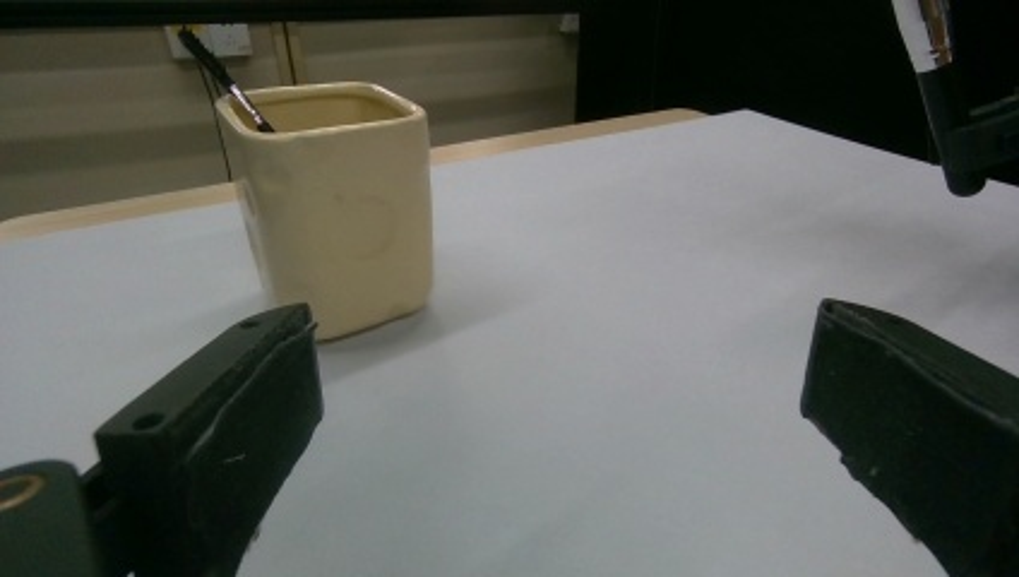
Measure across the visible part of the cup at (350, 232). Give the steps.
True size ≈ 13.1 cm
Edges: (314, 85), (373, 325)
Size in pixels = √((373 − 314)² + (325 − 85)²) = 247 px
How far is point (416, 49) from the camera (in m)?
1.525
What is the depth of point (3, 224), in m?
0.406
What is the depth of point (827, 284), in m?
0.334
